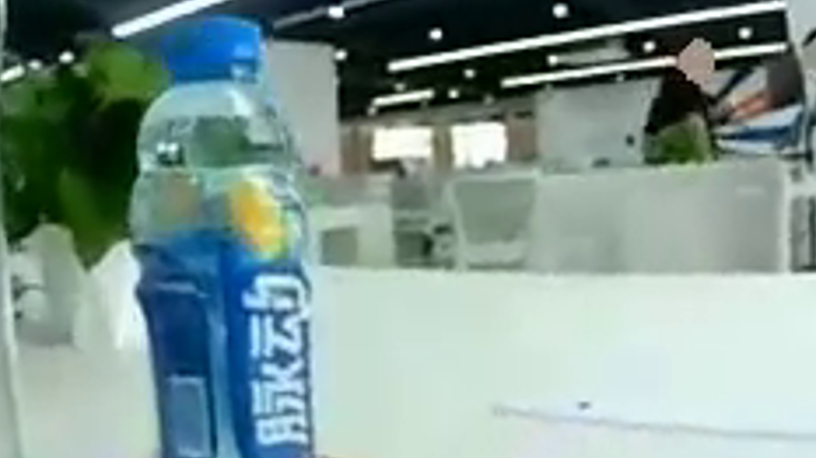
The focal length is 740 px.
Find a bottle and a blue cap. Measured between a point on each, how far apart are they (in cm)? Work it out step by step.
Bottle: at (222, 249), depth ~ 26.4 cm
Blue cap: at (222, 47), depth ~ 28.9 cm
Difference in the image plane ~ 7.6 cm
Depth difference = 28.9 - 26.4 = 2.5 cm
Total distance = sqrt(difference in the image plane**2 + depth difference**2) = sqrt(7.6**2 + 2.5**2) = 8.0 cm
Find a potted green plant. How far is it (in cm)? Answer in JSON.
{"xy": [68, 117], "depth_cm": 66.2}
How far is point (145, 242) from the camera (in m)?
0.277
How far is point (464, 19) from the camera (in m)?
5.310
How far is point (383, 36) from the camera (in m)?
5.388
